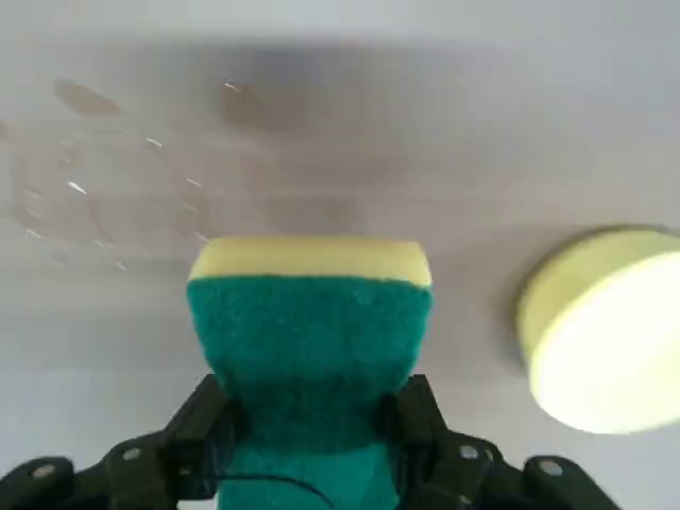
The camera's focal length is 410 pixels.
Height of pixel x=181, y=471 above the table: 12.4 cm
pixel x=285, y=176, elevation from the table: 0.0 cm
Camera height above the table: 18.5 cm
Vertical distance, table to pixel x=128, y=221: 0.0 cm
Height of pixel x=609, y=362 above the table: 4.5 cm
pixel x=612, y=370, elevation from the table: 4.6 cm
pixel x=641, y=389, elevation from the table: 4.8 cm
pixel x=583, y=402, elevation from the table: 4.9 cm
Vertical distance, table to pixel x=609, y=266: 3.7 cm
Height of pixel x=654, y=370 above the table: 4.7 cm
